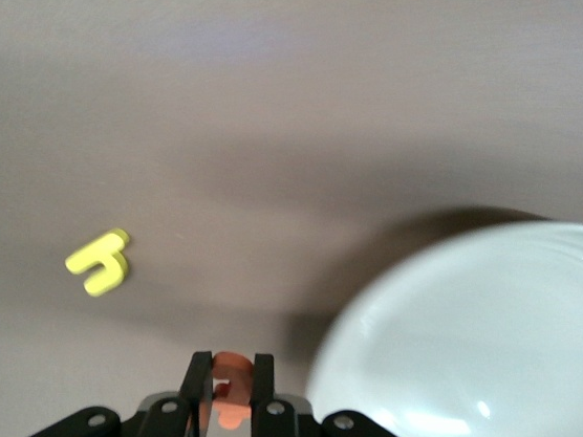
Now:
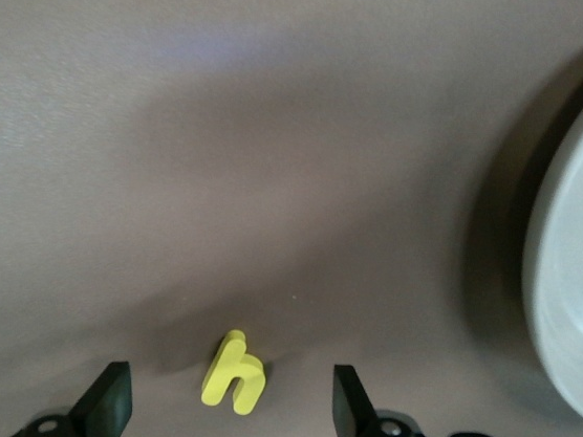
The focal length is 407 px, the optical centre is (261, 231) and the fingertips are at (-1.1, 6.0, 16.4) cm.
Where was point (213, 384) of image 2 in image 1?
[80, 257]
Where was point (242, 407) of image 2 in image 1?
[93, 287]
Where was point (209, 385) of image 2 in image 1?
[77, 255]
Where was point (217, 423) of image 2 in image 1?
[66, 288]
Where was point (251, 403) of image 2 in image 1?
[100, 288]
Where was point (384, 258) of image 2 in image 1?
[260, 251]
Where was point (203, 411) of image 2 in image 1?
[62, 272]
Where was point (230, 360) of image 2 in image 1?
[104, 247]
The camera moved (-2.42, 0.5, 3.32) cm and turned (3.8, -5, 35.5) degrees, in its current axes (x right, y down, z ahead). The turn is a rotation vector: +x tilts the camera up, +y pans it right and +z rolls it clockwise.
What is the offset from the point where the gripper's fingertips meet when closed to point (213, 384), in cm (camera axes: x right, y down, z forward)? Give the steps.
Same point in image 1: (80, 257)
Lens distortion: small
Without the rotation = (80, 257) rotated by (-3.8, 5, -35.5) degrees = (172, 370)
Disparity in x = 172 - 213 = -41 px
Pixels from centre = 172 - 261 = -89 px
Depth = (focal length * move right - pixels from centre * move ahead) / disparity = (407 * (-2.42) - (-89) * 3.32) / (-41) = (-984.94 - (-295.48)) / (-41) = -689.46 / (-41) = 16.8 cm
Right of the camera = (x - centre x) * depth / focal length = (213 - 261) * 16.8 / 407 = -2.0 cm
Down from the camera = (y - centre y) * depth / focal length = (384 - 231) * 16.8 / 407 = 6.3 cm
From the fingertips = (right, down, depth) - fingertips = (-2.0, 6.3, 16.8) - (-1.1, 6.0, 16.4) = (-0.9, 0.3, 0.4) cm
Between the fingers? yes
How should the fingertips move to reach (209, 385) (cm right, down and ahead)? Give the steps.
Same point in image 1: (77, 255)
Lens distortion: small
Without the rotation = (77, 255) rotated by (-3.8, 5, -35.5) degrees = (169, 370)
Disparity in x = 169 - 209 = -40 px
Pixels from centre = 169 - 261 = -92 px
Depth = (focal length * move right - pixels from centre * move ahead) / disparity = (407 * (-2.42) - (-92) * 3.32) / (-40) = (-984.94 - (-305.44)) / (-40) = -679.5 / (-40) = 17.0 cm
Right of the camera = (x - centre x) * depth / focal length = (209 - 261) * 17.0 / 407 = -2.2 cm
Down from the camera = (y - centre y) * depth / focal length = (385 - 231) * 17.0 / 407 = 6.4 cm
From the fingertips = (right, down, depth) - fingertips = (-2.2, 6.4, 17.0) - (-1.1, 6.0, 16.4) = (-1.1, 0.4, 0.6) cm
Between the fingers? maybe
